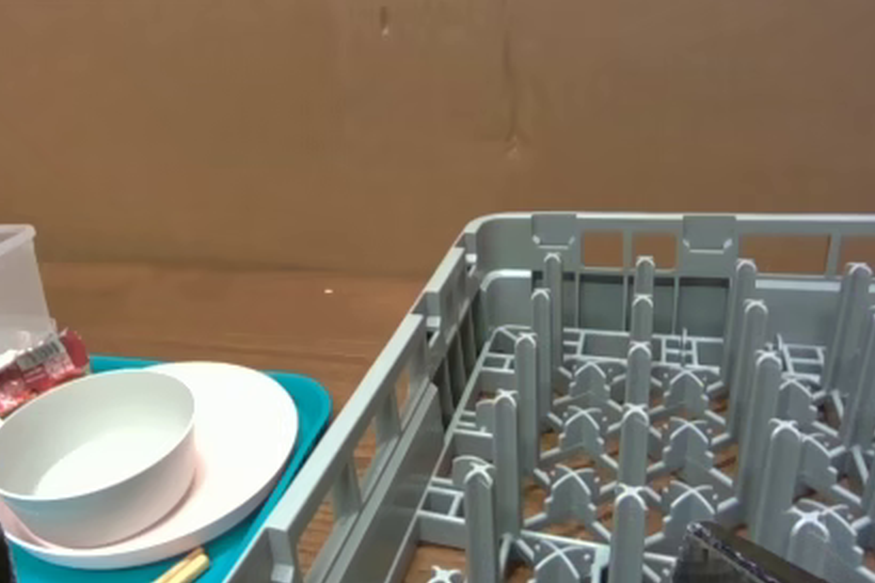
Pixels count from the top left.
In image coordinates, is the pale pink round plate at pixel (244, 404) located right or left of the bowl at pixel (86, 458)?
right
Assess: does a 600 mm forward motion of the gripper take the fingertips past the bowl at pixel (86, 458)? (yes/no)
Yes
